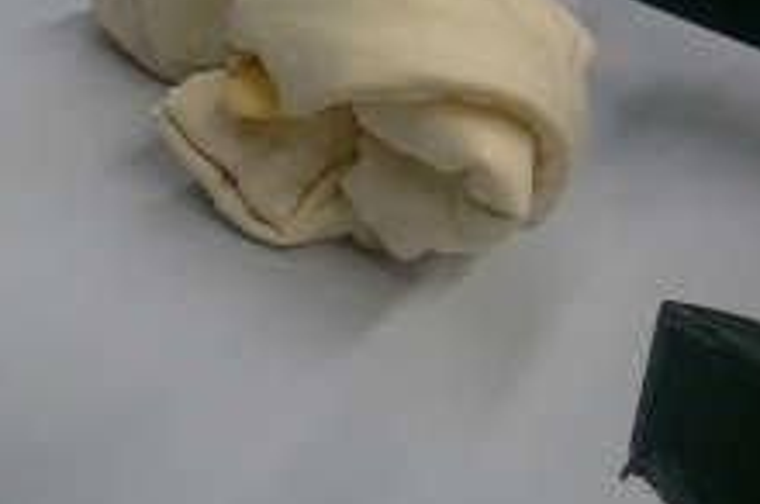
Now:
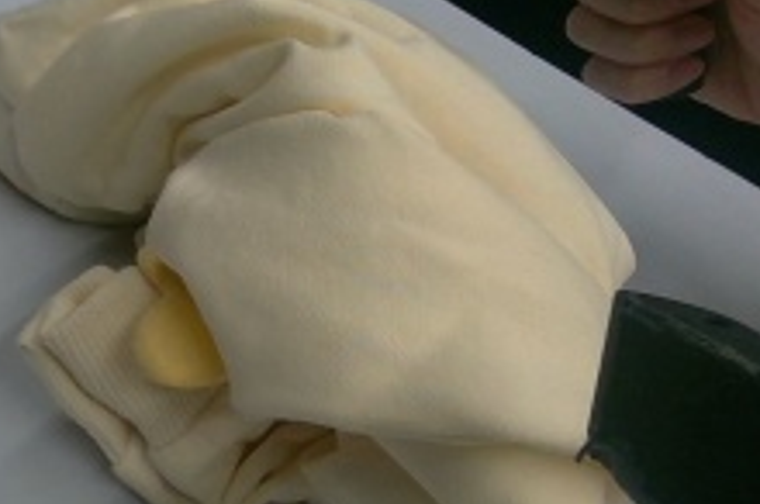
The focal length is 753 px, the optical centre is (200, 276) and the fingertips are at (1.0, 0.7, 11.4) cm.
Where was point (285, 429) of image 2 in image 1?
[331, 175]
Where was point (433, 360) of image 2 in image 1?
[397, 49]
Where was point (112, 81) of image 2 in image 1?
out of view
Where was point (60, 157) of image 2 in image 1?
[172, 24]
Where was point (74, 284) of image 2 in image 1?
[183, 82]
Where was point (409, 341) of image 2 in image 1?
[382, 40]
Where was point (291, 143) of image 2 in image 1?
out of view
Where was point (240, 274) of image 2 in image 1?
[281, 27]
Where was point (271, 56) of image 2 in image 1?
out of view
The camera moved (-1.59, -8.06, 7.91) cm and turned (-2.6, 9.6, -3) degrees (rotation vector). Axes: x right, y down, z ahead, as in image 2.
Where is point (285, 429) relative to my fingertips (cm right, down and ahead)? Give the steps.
Match in image 1: (331, 175)
Lens distortion: small
With the camera's turn undone = (331, 175) rotated by (2.6, -9.6, 3) degrees = (210, 145)
Parallax in y = 145 - 429 = -284 px
Pixels from centre = 145 - 276 = -131 px
Depth = (focal length × move down - pixels from centre × move ahead) / parallax = (753 × (-8.06) - (-131) × 7.91) / (-284) = (-6069.18 - (-1036.21)) / (-284) = -5032.97 / (-284) = 17.7 cm
Right of the camera = (x - centre x) × depth / focal length = (285 - 200) × 17.7 / 753 = 2.0 cm
Down from the camera = (y - centre y) × depth / focal length = (429 - 276) × 17.7 / 753 = 3.6 cm
Offset = (right, down, depth) - fingertips = (2.0, 3.6, 17.7) - (1.0, 0.7, 11.4) = (1.0, 2.9, 6.3) cm
Between the fingers? no
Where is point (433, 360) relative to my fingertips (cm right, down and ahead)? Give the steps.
Match in image 1: (397, 49)
Lens distortion: small
With the camera's turn undone = (397, 49) rotated by (2.6, -9.6, 3) degrees = (281, 26)
Parallax in y = 26 - 360 = -334 px
Pixels from centre = 26 - 276 = -250 px
Depth = (focal length × move down - pixels from centre × move ahead) / parallax = (753 × (-8.06) - (-250) × 7.91) / (-334) = (-6069.18 - (-1977.5)) / (-334) = -4091.68 / (-334) = 12.3 cm
Right of the camera = (x - centre x) × depth / focal length = (433 - 200) × 12.3 / 753 = 3.8 cm
Down from the camera = (y - centre y) × depth / focal length = (360 - 276) × 12.3 / 753 = 1.4 cm
Offset = (right, down, depth) - fingertips = (3.8, 1.4, 12.3) - (1.0, 0.7, 11.4) = (2.8, 0.7, 0.9) cm
Between the fingers? maybe
